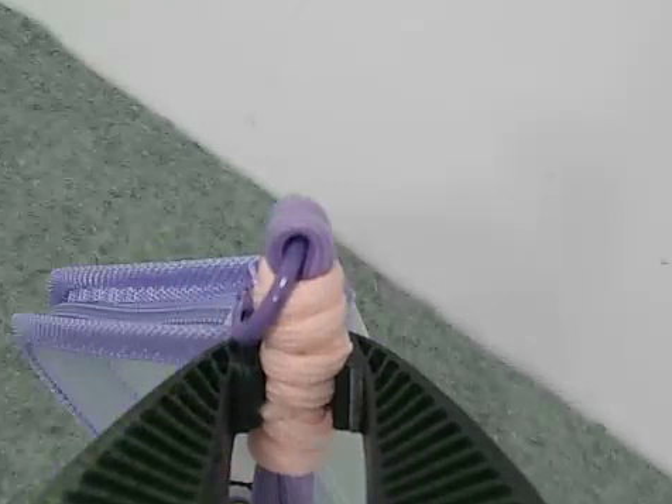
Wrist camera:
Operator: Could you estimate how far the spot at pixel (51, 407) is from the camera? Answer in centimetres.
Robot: The spot at pixel (51, 407) sits about 30.7 centimetres away.
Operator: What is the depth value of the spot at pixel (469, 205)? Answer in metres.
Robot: It's 0.375 metres away.
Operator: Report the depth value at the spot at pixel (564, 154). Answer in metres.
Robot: Around 0.331 metres.
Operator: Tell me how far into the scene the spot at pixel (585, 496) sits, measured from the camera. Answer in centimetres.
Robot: I'd estimate 40.2 centimetres.
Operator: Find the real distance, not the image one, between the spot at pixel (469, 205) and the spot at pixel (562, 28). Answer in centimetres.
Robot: Straight line: 11.6 centimetres.
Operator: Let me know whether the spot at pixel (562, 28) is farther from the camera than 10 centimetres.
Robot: Yes.
